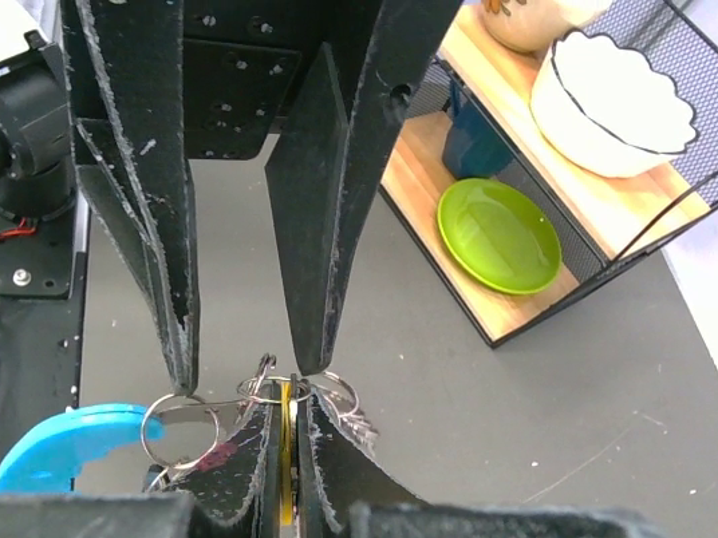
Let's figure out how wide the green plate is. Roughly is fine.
15 centimeters
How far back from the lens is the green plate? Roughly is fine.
57 centimeters
